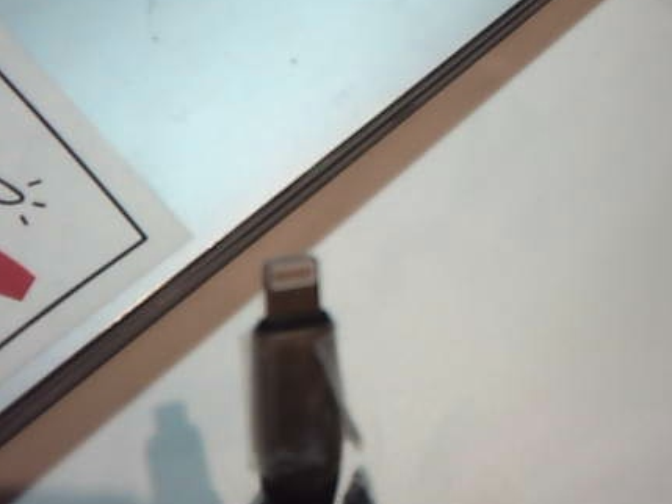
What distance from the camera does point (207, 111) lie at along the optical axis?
0.559ft

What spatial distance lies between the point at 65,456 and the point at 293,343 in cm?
10.4

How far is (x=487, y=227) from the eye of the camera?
18.8 cm

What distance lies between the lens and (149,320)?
0.167 m

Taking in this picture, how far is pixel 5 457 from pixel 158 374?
3.5 centimetres

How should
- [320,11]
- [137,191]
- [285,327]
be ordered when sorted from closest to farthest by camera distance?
[285,327]
[137,191]
[320,11]

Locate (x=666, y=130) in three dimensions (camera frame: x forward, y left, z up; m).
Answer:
(0.203, -0.097, 0.036)

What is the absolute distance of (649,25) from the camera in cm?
21.5

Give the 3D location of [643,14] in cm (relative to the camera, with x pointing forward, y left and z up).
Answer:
(21.6, -9.7, 7.5)

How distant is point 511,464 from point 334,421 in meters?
0.100

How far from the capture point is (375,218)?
18.6cm

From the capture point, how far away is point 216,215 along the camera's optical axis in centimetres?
16.2

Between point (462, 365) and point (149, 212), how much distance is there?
83mm

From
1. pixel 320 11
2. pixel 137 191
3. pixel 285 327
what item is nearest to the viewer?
pixel 285 327

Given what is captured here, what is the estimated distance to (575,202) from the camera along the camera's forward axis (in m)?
0.192

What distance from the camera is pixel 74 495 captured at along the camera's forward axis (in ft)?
0.523

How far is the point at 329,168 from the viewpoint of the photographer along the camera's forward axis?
0.175m

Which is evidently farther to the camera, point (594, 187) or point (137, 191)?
point (594, 187)

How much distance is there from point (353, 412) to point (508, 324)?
0.045 metres

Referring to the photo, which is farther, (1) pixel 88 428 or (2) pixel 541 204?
(2) pixel 541 204

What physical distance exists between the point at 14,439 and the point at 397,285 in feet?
0.302

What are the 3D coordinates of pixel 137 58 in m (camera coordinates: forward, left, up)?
(0.173, 0.048, 0.047)
